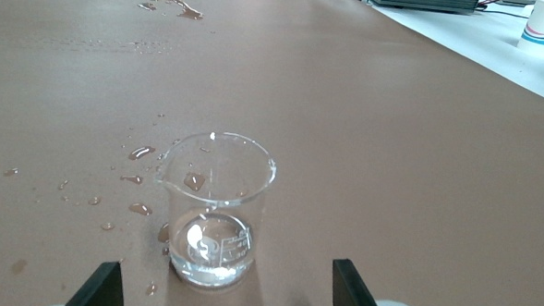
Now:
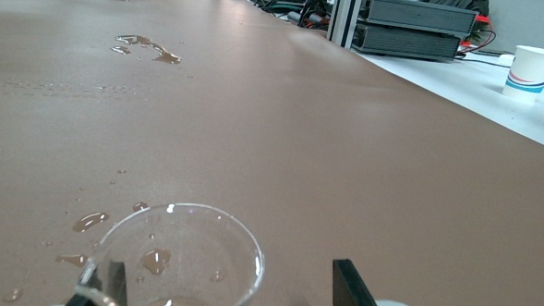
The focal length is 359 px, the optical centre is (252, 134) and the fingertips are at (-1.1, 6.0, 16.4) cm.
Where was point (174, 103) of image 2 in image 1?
[199, 57]
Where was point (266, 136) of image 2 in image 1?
[282, 87]
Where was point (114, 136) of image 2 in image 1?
[151, 86]
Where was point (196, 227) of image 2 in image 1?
[227, 150]
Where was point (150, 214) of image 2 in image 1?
[194, 139]
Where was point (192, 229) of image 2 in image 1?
[224, 151]
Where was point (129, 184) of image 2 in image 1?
[168, 125]
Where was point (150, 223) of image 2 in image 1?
[195, 145]
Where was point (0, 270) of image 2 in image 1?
[82, 184]
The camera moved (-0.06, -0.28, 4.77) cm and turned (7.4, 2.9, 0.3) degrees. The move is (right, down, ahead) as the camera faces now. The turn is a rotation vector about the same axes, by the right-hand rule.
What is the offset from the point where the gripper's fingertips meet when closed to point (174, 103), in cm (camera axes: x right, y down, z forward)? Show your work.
In image 1: (199, 57)
Lens distortion: small
Corrected for the turn = (199, 57) rotated by (-7.4, -2.9, -0.3) degrees = (181, 104)
Parallax in x = 181 − 174 = 7 px, too small to triangulate
Depth ≈ 37.2 cm
Right of the camera = (x − centre x) × depth ÷ focal length = (174 − 252) × 37.2 ÷ 359 = -8.1 cm
Down from the camera = (y − centre y) × depth ÷ focal length = (103 − 134) × 37.2 ÷ 359 = -3.2 cm
From the fingertips = (right, down, depth) − fingertips = (-8.1, -3.2, 37.2) − (-1.1, 6.0, 16.4) = (-7.0, -9.2, 20.8) cm
If I closed now, would that point be between the fingertips? no
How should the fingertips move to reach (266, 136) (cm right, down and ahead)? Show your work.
In image 1: (282, 87)
Lens distortion: small
Corrected for the turn = (282, 87) rotated by (-7.4, -2.9, -0.3) degrees = (263, 134)
Parallax in x = 263 − 266 = -3 px, too small to triangulate
Depth ≈ 32.9 cm
Right of the camera = (x − centre x) × depth ÷ focal length = (266 − 252) × 32.9 ÷ 359 = 1.3 cm
Down from the camera = (y − centre y) × depth ÷ focal length = (136 − 134) × 32.9 ÷ 359 = 0.2 cm
From the fingertips = (right, down, depth) − fingertips = (1.3, 0.2, 32.9) − (-1.1, 6.0, 16.4) = (2.4, -5.8, 16.5) cm
If I closed now, would that point be between the fingertips? no
